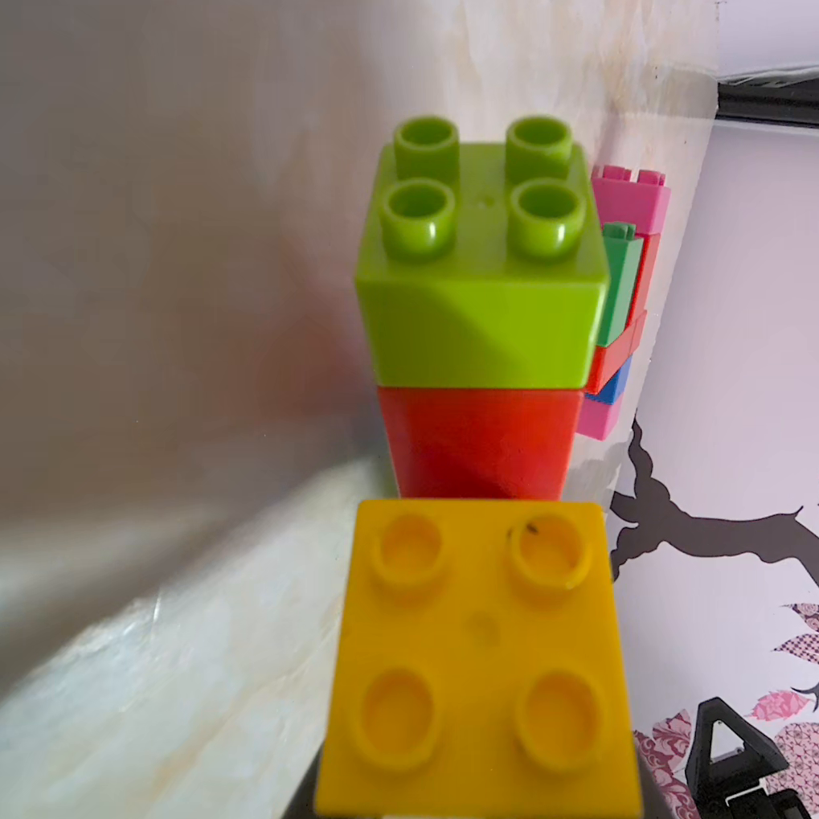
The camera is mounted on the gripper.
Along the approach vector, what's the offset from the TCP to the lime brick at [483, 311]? I'd say 0.7 cm.
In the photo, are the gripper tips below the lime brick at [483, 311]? Yes.
